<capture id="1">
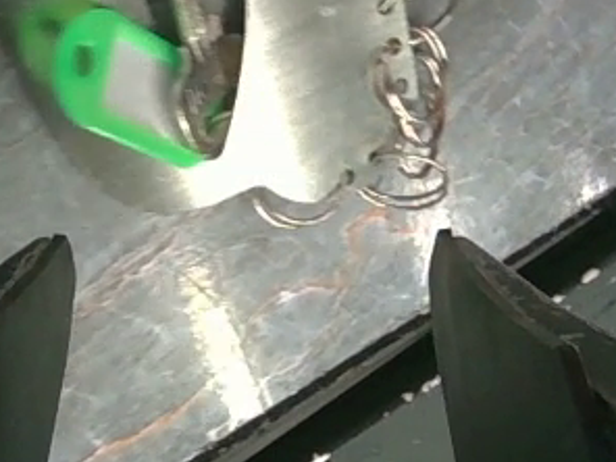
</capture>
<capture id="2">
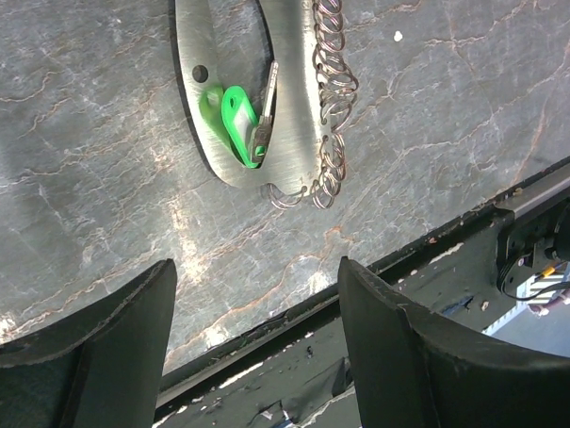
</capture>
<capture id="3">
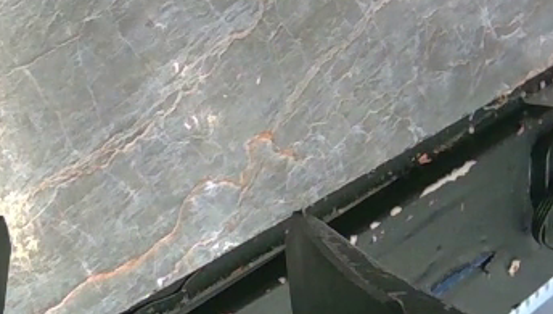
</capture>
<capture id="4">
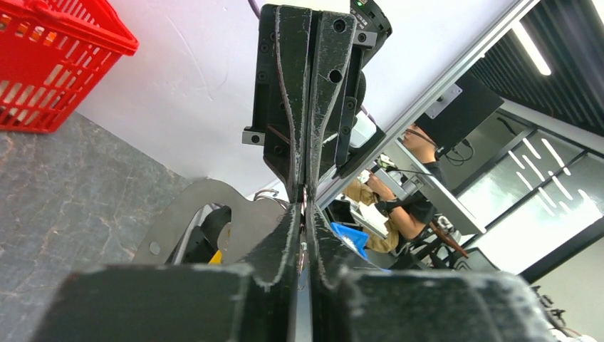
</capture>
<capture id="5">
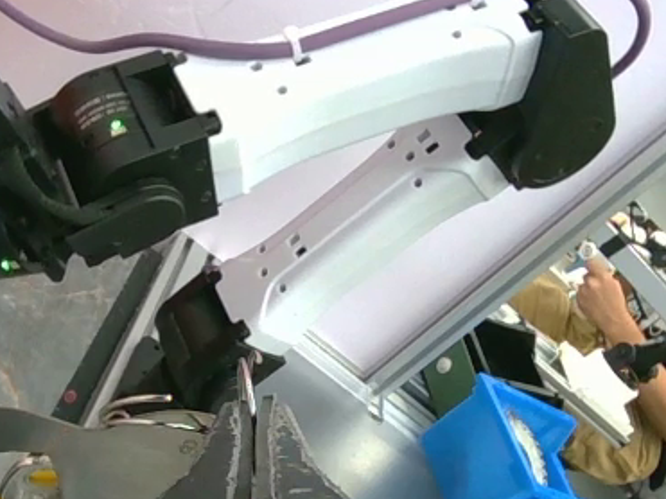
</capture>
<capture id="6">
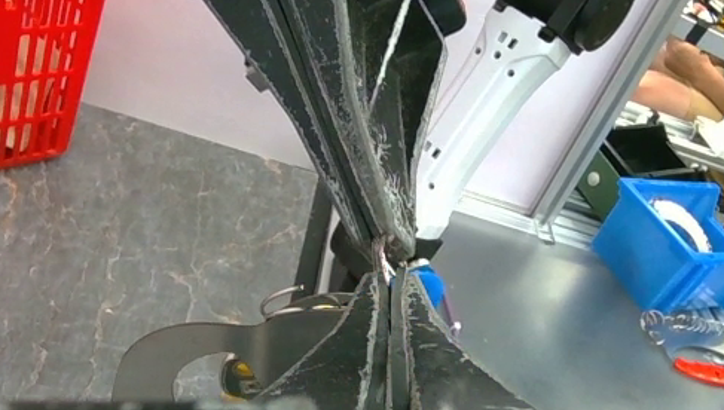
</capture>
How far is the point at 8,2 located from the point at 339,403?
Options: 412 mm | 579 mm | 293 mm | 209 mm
579 mm
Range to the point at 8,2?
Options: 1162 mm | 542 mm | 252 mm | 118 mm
542 mm
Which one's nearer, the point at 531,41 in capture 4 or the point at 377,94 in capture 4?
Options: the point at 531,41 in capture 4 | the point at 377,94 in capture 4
the point at 377,94 in capture 4
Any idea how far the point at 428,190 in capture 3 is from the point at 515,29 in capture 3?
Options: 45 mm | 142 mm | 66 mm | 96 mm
96 mm
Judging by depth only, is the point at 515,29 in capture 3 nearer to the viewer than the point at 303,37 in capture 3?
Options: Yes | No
No
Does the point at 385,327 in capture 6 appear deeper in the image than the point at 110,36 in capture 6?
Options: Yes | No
No
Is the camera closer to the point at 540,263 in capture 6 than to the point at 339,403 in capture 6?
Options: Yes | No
No
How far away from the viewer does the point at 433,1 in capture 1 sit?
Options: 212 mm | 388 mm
212 mm
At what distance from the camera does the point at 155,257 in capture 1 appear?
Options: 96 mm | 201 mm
201 mm
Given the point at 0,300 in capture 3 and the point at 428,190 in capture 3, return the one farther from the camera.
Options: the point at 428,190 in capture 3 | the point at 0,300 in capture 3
the point at 428,190 in capture 3
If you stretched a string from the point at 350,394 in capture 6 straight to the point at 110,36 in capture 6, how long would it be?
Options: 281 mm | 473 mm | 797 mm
797 mm
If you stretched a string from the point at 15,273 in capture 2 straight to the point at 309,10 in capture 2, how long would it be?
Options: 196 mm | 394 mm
196 mm
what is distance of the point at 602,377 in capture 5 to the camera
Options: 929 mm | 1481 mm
1481 mm
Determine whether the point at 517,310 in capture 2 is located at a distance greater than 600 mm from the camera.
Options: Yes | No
No
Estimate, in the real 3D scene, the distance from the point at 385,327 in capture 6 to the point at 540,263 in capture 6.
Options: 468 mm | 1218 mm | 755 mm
755 mm
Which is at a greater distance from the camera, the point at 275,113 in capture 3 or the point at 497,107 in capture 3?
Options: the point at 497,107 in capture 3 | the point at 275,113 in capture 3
the point at 497,107 in capture 3
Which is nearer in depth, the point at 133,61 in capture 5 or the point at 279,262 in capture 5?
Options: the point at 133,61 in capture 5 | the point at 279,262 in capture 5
the point at 133,61 in capture 5
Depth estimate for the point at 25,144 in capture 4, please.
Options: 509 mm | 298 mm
509 mm
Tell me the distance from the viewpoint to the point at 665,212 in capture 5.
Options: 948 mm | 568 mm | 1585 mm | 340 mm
948 mm
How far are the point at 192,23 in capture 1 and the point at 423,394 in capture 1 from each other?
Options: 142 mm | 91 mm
142 mm
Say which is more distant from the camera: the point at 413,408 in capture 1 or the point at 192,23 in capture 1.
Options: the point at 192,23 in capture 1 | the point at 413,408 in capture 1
the point at 413,408 in capture 1
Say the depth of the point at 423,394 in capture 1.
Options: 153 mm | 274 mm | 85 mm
274 mm
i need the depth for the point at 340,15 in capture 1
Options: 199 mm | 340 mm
199 mm
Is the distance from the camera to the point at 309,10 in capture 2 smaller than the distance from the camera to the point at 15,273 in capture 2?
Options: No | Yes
No
